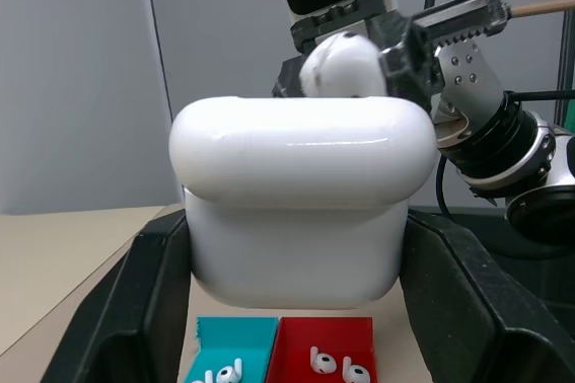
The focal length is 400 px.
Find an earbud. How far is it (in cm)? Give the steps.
Location: (356, 376)
Endpoints: (343, 371), (368, 371)
Size in the image = 368 - 343 = 25 px
True size ~ 1.8 cm
Distance = focal length * true size / size in the image = 400 * 1.8 / 25 = 28.8 cm
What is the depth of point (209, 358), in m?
0.320
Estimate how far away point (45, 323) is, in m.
0.409
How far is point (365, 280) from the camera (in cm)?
8.8
